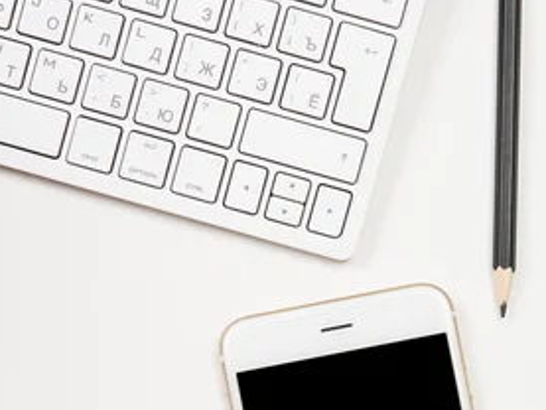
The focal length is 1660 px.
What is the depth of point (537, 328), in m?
0.564
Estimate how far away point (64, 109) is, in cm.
53.9
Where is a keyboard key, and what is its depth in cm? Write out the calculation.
Position in the image: (302, 146)
Edge pixels: (245, 129), (361, 162)
Size in the image = √((361 − 245)² + (162 − 129)²) = 121 px
Actual size ≈ 4.0 cm
Depth = focal length × actual size ÷ size in the image = 1660 × 4.0 ÷ 121 = 54.9 cm
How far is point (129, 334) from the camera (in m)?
0.558
